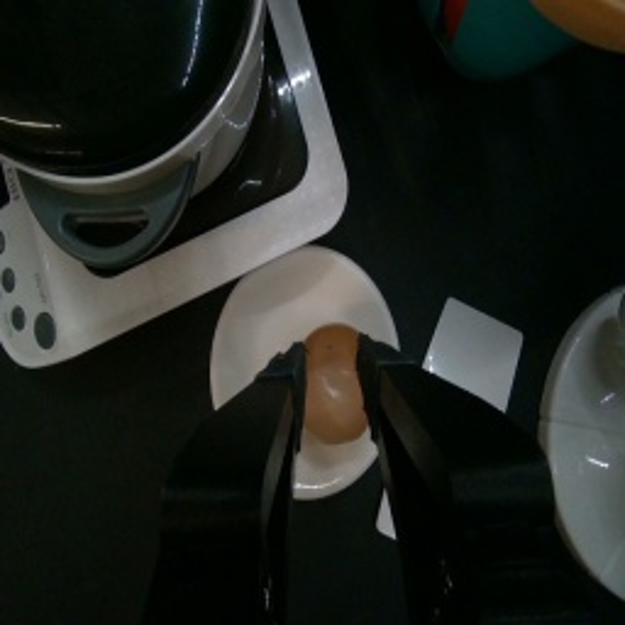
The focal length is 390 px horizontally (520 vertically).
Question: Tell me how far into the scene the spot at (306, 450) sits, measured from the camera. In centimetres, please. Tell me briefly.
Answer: Its depth is about 20.1 cm.

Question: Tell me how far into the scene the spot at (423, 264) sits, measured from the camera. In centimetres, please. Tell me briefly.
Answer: Its depth is about 22.2 cm.

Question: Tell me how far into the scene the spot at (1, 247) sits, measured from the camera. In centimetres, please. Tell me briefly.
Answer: Its depth is about 17.3 cm.

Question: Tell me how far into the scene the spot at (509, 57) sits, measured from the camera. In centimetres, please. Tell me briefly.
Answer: Its depth is about 19.4 cm.

